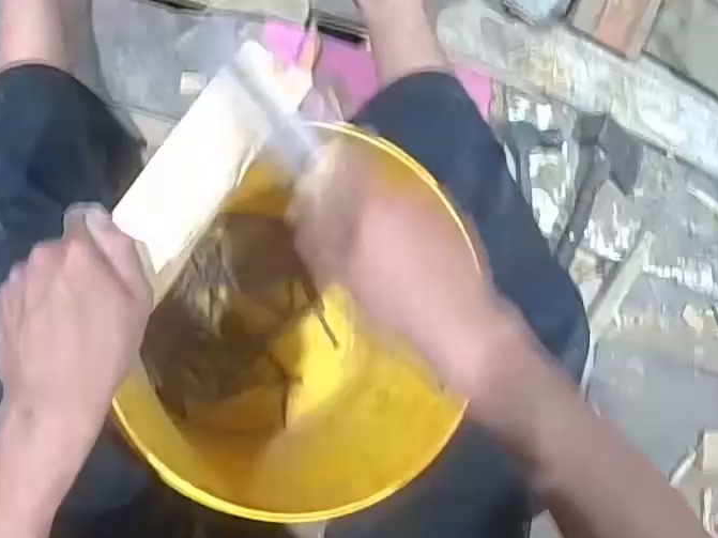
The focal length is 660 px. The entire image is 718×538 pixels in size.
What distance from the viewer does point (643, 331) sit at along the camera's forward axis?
81.9 cm

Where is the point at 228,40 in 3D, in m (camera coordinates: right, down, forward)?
(-0.136, -0.252, 0.684)

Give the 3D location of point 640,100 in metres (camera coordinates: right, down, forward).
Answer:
(0.414, -0.235, 0.864)

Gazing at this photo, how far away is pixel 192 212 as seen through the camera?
1.196 ft

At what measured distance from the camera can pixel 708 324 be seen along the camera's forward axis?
86.0cm

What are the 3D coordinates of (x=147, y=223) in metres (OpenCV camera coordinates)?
(-0.118, -0.026, 0.355)

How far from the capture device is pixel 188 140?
365 millimetres

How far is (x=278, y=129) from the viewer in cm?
36.3

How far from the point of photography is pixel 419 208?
35.1cm

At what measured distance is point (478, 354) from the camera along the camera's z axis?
323 millimetres

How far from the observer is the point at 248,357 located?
637 mm

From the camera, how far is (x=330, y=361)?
0.667m
